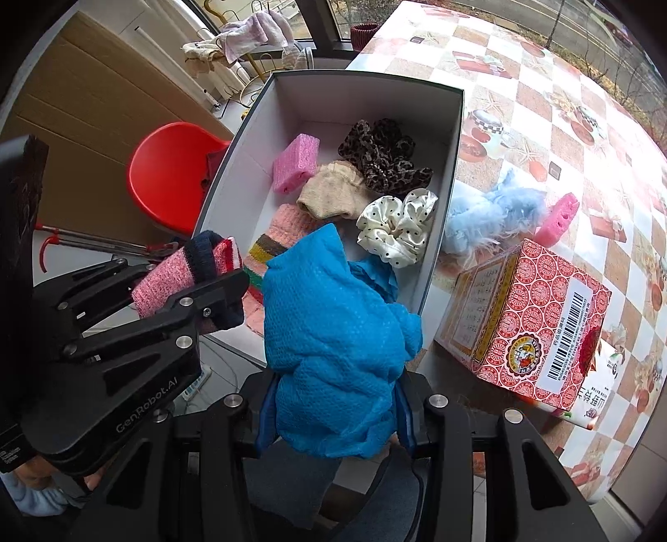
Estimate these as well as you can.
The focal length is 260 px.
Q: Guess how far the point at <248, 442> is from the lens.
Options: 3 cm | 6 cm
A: 6 cm
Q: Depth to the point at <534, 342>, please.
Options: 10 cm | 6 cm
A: 10 cm
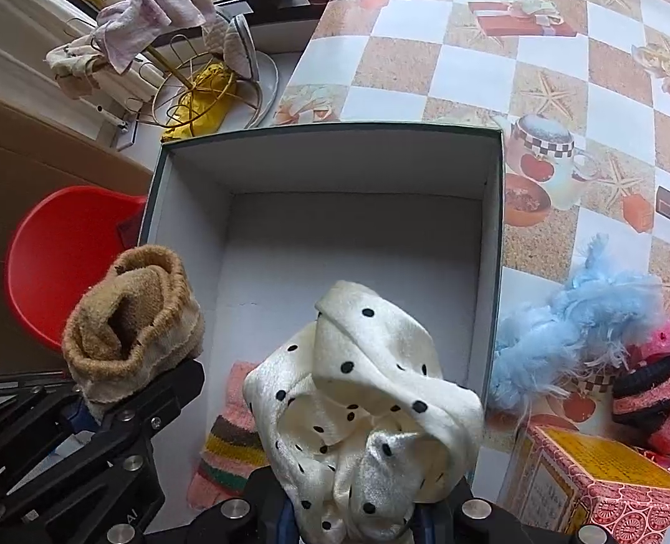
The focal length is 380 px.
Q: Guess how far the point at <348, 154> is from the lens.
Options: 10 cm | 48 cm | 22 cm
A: 22 cm
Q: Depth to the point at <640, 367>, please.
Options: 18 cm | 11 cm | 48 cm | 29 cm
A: 18 cm
